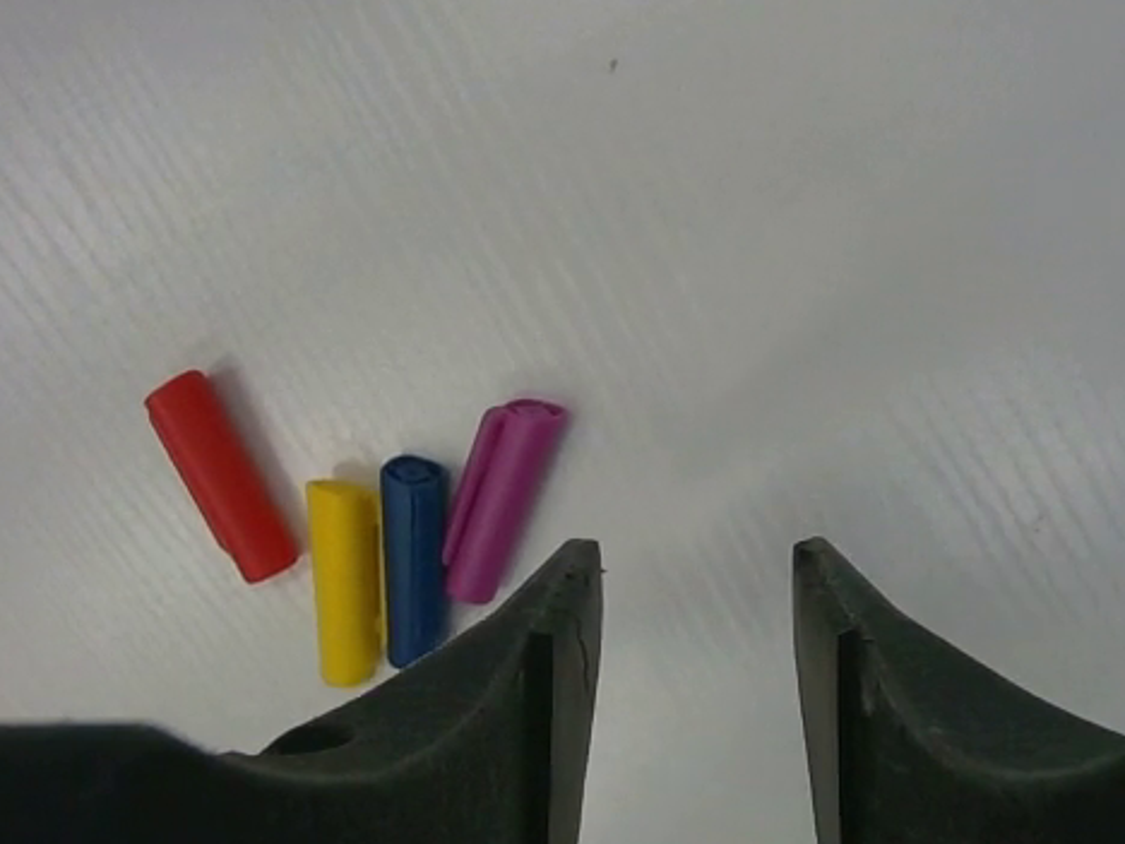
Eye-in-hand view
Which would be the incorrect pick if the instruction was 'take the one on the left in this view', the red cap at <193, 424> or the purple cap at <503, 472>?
the purple cap
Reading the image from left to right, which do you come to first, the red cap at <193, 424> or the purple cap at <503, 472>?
the red cap
